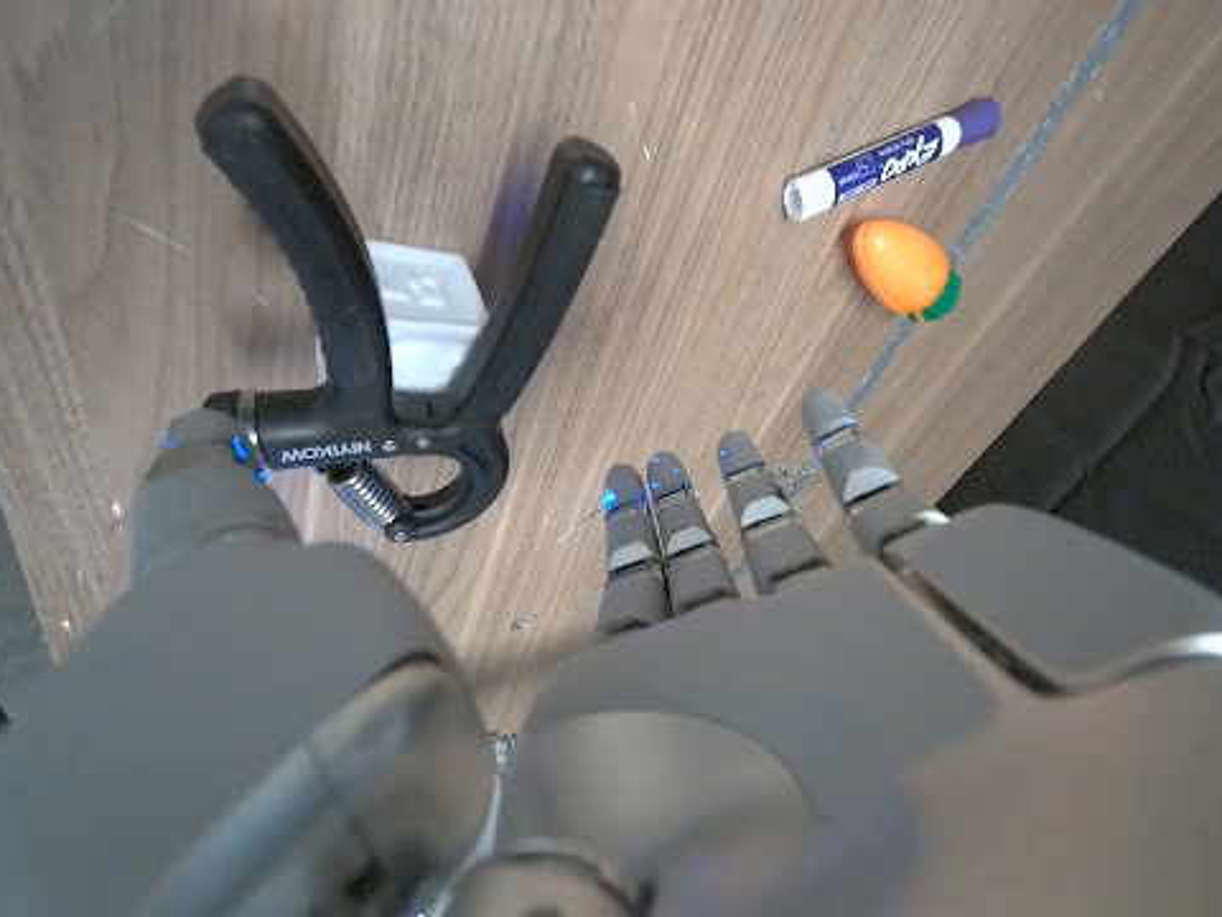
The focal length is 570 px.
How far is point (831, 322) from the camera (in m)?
0.360
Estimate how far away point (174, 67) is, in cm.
16.6
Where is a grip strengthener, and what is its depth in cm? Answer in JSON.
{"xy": [344, 276], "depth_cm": 14.9}
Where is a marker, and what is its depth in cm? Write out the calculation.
Pixel: (889, 156)
Edge pixels: (782, 206), (1002, 111)
Size in pixels = √((1002 - 782)² + (206 - 111)²) = 240 px
Physical size ≈ 12.1 cm
Distance = focal length · physical size / size in pixels = 570 · 12.1 / 240 = 28.7 cm
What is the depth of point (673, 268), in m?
0.284
